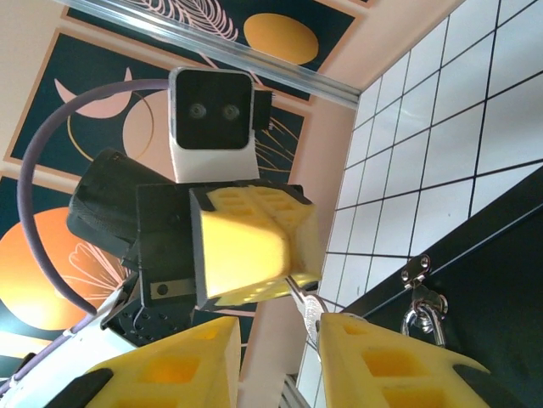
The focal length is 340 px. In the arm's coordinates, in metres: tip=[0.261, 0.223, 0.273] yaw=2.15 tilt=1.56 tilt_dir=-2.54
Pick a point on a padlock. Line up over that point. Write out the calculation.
Padlock: pixel (422, 321)
Going straight down, the gripper lands at: (532, 398)
Error right in the picture ≈ -0.020 m
Error up in the picture ≈ 0.046 m
Picture right, in the arm's axes = (cos(yaw), sin(yaw)) = (cos(2.15), sin(2.15)) = (-0.547, 0.837)
Picture up, in the arm's axes = (-sin(yaw), cos(yaw)) = (-0.837, -0.547)
Move = error right × picture right + error up × picture up = -0.020 × (-0.547, 0.837) + 0.046 × (-0.837, -0.547) = (-0.028, -0.042) m
New position = tip + move = (0.261, 0.223) + (-0.028, -0.042) = (0.233, 0.181) m
Length of the move = √((-0.028)² + (-0.042)²) = 0.050 m
Lined up already (within 0.02 m)? 0.050 ≥ 0.02, so no
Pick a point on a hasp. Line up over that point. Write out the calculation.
Hasp: pixel (416, 270)
Going straight down, the gripper lands at: (532, 398)
Error right in the picture ≈ -0.007 m
Error up in the picture ≈ 0.069 m
Picture right, in the arm's axes = (cos(yaw), sin(yaw)) = (cos(2.15), sin(2.15)) = (-0.547, 0.837)
Picture up, in the arm's axes = (-sin(yaw), cos(yaw)) = (-0.837, -0.547)
Move = error right × picture right + error up × picture up = -0.007 × (-0.547, 0.837) + 0.069 × (-0.837, -0.547) = (-0.054, -0.044) m
New position = tip + move = (0.261, 0.223) + (-0.054, -0.044) = (0.207, 0.179) m
Length of the move = √((-0.054)² + (-0.044)²) = 0.070 m
Lined up already (within 0.02 m)? 0.070 ≥ 0.02, so no
